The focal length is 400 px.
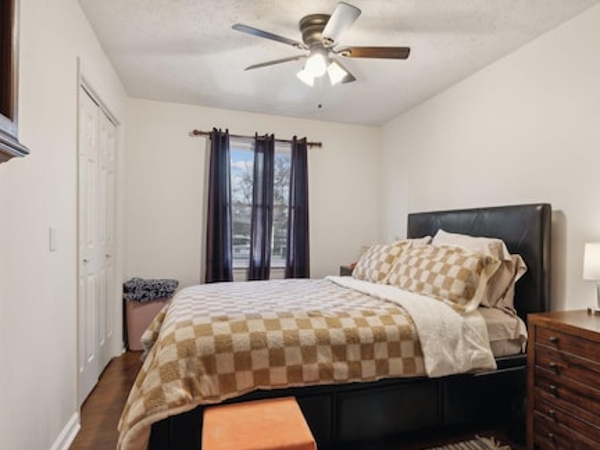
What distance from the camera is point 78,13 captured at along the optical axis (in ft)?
8.34

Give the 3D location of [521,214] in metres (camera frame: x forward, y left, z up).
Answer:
(2.50, -1.48, 0.07)

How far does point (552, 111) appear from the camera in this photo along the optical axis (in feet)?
8.01

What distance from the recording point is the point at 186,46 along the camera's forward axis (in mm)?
3043

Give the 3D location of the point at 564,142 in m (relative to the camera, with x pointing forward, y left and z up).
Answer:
(2.35, -1.67, 0.52)

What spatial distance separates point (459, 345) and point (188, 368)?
1340 mm

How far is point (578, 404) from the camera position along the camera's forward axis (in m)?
1.67

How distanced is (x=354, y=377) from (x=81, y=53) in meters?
2.50

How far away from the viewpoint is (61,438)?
219 centimetres

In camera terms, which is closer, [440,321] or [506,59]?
[440,321]

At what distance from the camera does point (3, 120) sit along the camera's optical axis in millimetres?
894

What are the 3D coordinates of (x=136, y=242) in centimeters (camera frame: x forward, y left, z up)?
(432, 166, -19)

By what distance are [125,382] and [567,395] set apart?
9.75ft

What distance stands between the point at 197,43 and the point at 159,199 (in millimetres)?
1885

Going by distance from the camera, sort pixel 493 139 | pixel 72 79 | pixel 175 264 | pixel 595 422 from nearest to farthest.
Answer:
pixel 595 422 < pixel 72 79 < pixel 493 139 < pixel 175 264

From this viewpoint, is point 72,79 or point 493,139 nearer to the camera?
point 72,79

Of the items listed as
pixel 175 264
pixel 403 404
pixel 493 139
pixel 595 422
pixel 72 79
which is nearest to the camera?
pixel 595 422

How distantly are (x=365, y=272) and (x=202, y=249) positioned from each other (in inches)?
80.5

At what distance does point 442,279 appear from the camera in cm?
232

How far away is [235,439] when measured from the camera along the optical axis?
1445 millimetres

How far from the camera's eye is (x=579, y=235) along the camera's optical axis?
223 cm

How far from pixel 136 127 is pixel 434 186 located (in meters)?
3.08

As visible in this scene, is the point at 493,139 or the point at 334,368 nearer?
the point at 334,368
